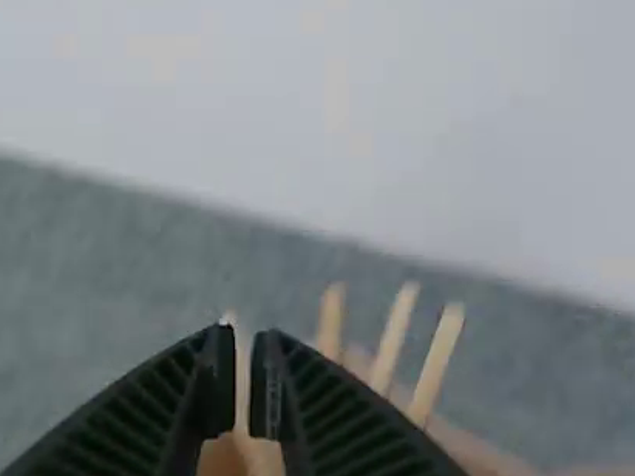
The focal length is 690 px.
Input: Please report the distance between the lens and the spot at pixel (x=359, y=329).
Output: 413 mm
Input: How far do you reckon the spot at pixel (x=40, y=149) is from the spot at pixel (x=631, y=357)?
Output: 406 mm
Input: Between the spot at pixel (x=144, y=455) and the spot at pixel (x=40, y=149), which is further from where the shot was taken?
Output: the spot at pixel (x=40, y=149)
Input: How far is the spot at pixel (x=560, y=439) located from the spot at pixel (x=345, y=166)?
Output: 206 mm
